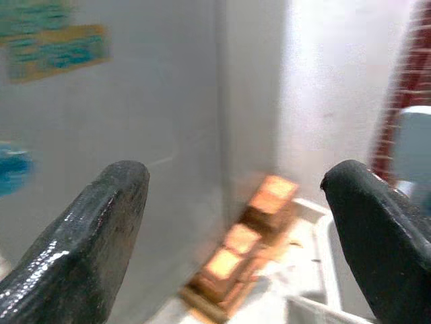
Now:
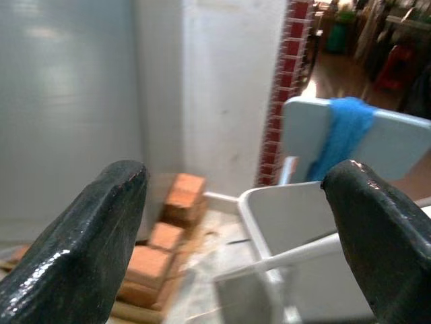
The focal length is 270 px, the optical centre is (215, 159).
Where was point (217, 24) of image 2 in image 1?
[327, 14]
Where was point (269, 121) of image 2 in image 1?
[382, 131]
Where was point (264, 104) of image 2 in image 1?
[378, 110]
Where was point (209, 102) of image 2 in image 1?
[309, 103]
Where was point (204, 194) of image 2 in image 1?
[294, 200]
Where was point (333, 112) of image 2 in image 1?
out of view
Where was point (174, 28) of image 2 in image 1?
[275, 22]
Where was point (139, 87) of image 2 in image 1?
[221, 90]
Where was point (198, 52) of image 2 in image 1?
[301, 47]
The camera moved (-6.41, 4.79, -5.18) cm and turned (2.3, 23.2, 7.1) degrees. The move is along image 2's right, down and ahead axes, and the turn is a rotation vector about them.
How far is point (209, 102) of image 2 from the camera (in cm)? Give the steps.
Same point in image 1: (309, 103)
Lens distortion: small
Without the rotation = (309, 103) rotated by (-2.3, -23.2, -7.1) degrees = (190, 113)
Shift in x = 190 - 209 = -19 px
Pixels from centre = 190 - 215 = -25 px
Depth = (focal length · move right - pixels from centre · move ahead) / shift = (270 · (-6.41) - (-25) · (-5.18)) / (-19) = (-1730.7 - 129.5) / (-19) = -1860.2 / (-19) = 97.9 cm
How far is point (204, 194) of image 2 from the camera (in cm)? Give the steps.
Same point in image 1: (294, 200)
Lens distortion: small
Without the rotation = (294, 200) rotated by (-2.3, -23.2, -7.1) degrees = (188, 206)
Shift in x = 188 - 204 = -16 px
Pixels from centre = 188 - 215 = -27 px
Depth = (focal length · move right - pixels from centre · move ahead) / shift = (270 · (-6.41) - (-27) · (-5.18)) / (-16) = (-1730.7 - 139.86) / (-16) = -1870.56 / (-16) = 116.9 cm
